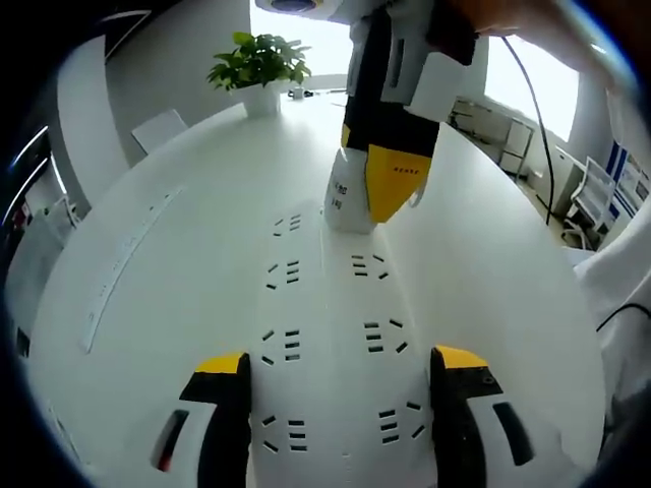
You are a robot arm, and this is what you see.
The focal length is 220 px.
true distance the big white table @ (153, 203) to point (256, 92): 52.0 cm
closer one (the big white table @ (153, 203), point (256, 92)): the big white table @ (153, 203)
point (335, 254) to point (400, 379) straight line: 8.3 cm
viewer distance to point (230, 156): 35.0 cm
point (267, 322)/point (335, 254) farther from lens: point (335, 254)
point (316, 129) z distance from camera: 42.0 cm
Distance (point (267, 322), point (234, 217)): 15.2 cm
